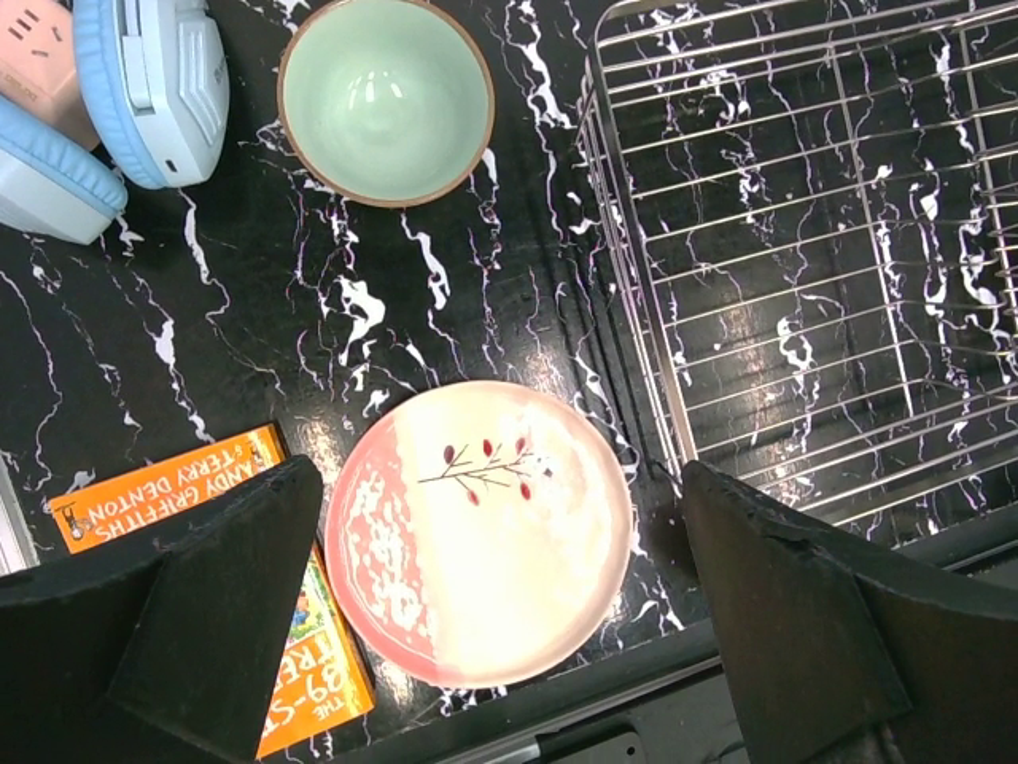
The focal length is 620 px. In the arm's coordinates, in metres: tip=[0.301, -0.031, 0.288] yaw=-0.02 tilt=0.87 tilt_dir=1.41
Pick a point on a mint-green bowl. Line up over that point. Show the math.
Mint-green bowl: pixel (387, 94)
Spot straight below the gripper: (439, 411)
Offset right in the picture ≈ -0.036 m
Offset up in the picture ≈ 0.194 m
Picture right, in the arm's axes = (cos(yaw), sin(yaw)) = (cos(-0.02), sin(-0.02)) = (1.000, -0.020)
Picture up, in the arm's axes = (-sin(yaw), cos(yaw)) = (0.020, 1.000)
Move = offset right * picture right + offset up * picture up = -0.036 * (1.000, -0.020) + 0.194 * (0.020, 1.000) = (-0.032, 0.195) m
Target = tip + move = (0.301, -0.031) + (-0.032, 0.195) = (0.269, 0.164) m
Length of the move = sqrt((-0.032)^2 + 0.195^2) = 0.198 m
Lined up already (within 0.02 m)? 0.198 >= 0.02, so no
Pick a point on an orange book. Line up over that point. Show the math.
Orange book: pixel (323, 691)
Spot straight below the gripper: (439, 411)
Offset right in the picture ≈ -0.072 m
Offset up in the picture ≈ -0.179 m
Picture right, in the arm's axes = (cos(yaw), sin(yaw)) = (cos(-0.02), sin(-0.02)) = (1.000, -0.020)
Picture up, in the arm's axes = (-sin(yaw), cos(yaw)) = (0.020, 1.000)
Move = offset right * picture right + offset up * picture up = -0.072 * (1.000, -0.020) + (-0.179) * (0.020, 1.000) = (-0.076, -0.178) m
Target = tip + move = (0.301, -0.031) + (-0.076, -0.178) = (0.225, -0.209) m
Length of the move = sqrt((-0.076)^2 + (-0.178)^2) = 0.194 m
Lined up already (within 0.02 m)? 0.194 >= 0.02, so no
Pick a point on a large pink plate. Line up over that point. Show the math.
Large pink plate: pixel (479, 526)
Spot straight below the gripper: (439, 411)
Offset right in the picture ≈ 0.029 m
Offset up in the picture ≈ -0.078 m
Picture right, in the arm's axes = (cos(yaw), sin(yaw)) = (cos(-0.02), sin(-0.02)) = (1.000, -0.020)
Picture up, in the arm's axes = (-sin(yaw), cos(yaw)) = (0.020, 1.000)
Move = offset right * picture right + offset up * picture up = 0.029 * (1.000, -0.020) + (-0.078) * (0.020, 1.000) = (0.027, -0.079) m
Target = tip + move = (0.301, -0.031) + (0.027, -0.079) = (0.328, -0.110) m
Length of the move = sqrt(0.027^2 + (-0.079)^2) = 0.083 m
Lined up already (within 0.02 m)? 0.083 >= 0.02, so no
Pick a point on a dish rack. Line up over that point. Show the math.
Dish rack: pixel (804, 179)
Spot straight below the gripper: (439, 411)
Offset right in the picture ≈ 0.271 m
Offset up in the picture ≈ 0.175 m
Picture right, in the arm's axes = (cos(yaw), sin(yaw)) = (cos(-0.02), sin(-0.02)) = (1.000, -0.020)
Picture up, in the arm's axes = (-sin(yaw), cos(yaw)) = (0.020, 1.000)
Move = offset right * picture right + offset up * picture up = 0.271 * (1.000, -0.020) + 0.175 * (0.020, 1.000) = (0.275, 0.170) m
Target = tip + move = (0.301, -0.031) + (0.275, 0.170) = (0.576, 0.139) m
Length of the move = sqrt(0.275^2 + 0.170^2) = 0.323 m
Lined up already (within 0.02 m)? 0.323 >= 0.02, so no
